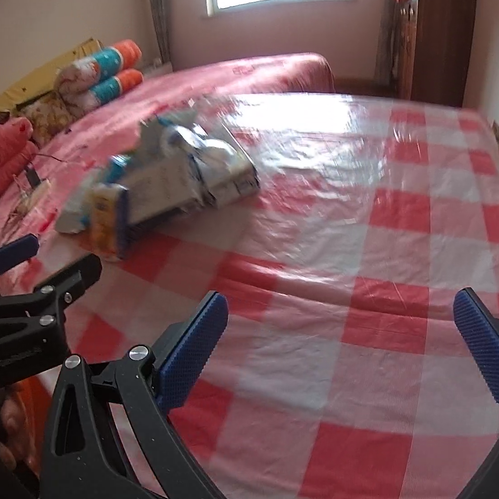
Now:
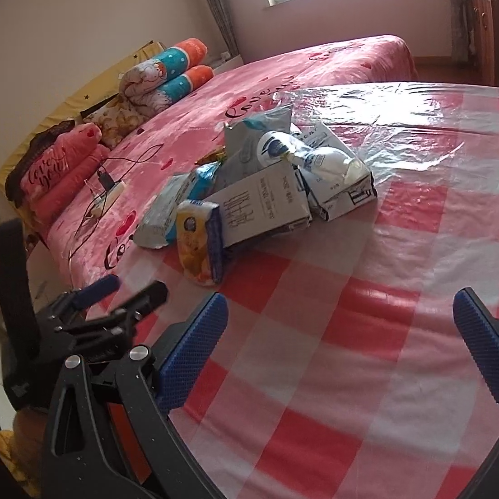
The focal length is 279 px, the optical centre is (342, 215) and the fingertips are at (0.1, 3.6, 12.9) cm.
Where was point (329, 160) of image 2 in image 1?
[218, 150]
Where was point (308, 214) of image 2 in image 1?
[197, 197]
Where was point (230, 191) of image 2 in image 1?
[137, 177]
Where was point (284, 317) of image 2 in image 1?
[171, 285]
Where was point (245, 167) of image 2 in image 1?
[152, 158]
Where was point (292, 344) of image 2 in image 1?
[176, 307]
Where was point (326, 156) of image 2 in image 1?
[216, 148]
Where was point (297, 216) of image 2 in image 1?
[187, 197]
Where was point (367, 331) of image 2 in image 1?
[238, 295]
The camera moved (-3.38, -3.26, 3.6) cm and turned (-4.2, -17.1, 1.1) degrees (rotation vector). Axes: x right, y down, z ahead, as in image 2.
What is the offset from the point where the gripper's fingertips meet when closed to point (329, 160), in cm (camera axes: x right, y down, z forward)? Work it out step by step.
In image 1: (218, 150)
Lens distortion: too large to triangulate
Depth by eye ≈ 21.3 cm
Right of the camera = (x - centre x) * depth / focal length = (329 - 342) * 21.3 / 279 = -1.0 cm
Down from the camera = (y - centre y) * depth / focal length = (160 - 215) * 21.3 / 279 = -4.2 cm
From the fingertips = (right, down, depth) - fingertips = (-1.0, -4.2, 21.3) - (0.1, 3.6, 12.9) = (-1.1, -7.8, 8.4) cm
Between the fingers? no
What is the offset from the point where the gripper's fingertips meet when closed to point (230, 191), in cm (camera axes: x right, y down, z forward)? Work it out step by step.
In image 1: (137, 177)
Lens distortion: too large to triangulate
Depth by eye ≈ 24.1 cm
Right of the camera ≈ -10.3 cm
Down from the camera ≈ -2.2 cm
From the fingertips = (right, down, depth) - fingertips = (-10.3, -2.2, 24.1) - (0.1, 3.6, 12.9) = (-10.4, -5.8, 11.2) cm
Between the fingers? no
